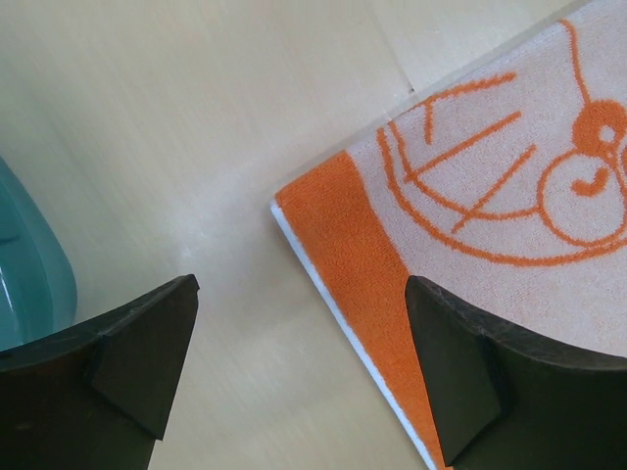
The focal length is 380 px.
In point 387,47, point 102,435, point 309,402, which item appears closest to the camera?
point 102,435

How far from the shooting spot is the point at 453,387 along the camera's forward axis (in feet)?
0.33

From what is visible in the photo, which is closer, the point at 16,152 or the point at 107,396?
the point at 107,396

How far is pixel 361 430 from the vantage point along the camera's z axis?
24.6 cm

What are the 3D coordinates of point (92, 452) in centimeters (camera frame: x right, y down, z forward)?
(-4.8, 4.5, 8.1)

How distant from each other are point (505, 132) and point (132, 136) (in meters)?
0.21

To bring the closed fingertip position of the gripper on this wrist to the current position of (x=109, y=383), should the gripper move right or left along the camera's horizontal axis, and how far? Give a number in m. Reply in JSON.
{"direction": "left", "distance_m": 0.041}

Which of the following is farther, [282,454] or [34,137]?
[282,454]

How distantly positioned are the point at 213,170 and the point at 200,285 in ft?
0.23

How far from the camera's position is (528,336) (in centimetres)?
8.6

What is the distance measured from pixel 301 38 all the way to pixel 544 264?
0.19 meters

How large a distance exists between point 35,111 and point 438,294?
0.24 m

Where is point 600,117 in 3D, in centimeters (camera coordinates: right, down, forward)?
(16.0, -7.0, 21.4)

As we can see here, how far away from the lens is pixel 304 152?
0.22 meters

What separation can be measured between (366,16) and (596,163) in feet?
0.51

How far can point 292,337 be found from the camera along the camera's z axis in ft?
0.78

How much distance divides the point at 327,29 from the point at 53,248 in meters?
0.20

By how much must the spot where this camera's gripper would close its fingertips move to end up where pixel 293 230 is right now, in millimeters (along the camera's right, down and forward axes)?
(-8, -22, 76)

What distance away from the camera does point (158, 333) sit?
112 millimetres

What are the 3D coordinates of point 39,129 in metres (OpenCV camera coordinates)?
(-0.162, -0.065, 0.222)

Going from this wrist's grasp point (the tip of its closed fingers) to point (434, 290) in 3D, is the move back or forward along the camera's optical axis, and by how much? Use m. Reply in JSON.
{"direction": "back", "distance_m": 0.027}

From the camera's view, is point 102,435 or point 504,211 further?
point 504,211

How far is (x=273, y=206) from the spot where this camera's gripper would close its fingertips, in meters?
0.09

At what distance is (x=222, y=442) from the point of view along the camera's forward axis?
9.80 inches

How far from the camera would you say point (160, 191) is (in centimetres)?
22.6

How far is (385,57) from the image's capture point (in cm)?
21.3

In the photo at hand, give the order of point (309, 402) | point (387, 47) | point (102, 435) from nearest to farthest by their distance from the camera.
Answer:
point (102, 435)
point (387, 47)
point (309, 402)
